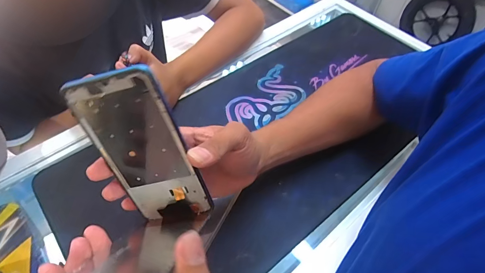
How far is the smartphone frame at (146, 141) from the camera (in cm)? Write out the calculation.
Edge pixels: (91, 76), (161, 218)
Actual size ≈ 14.1 cm
Size in the image = √((161 − 91)² + (218 − 76)²) = 158 px
Focal length ≈ 300 px
Depth = focal length × actual size ÷ size in the image = 300 × 14.1 ÷ 158 = 26.8 cm
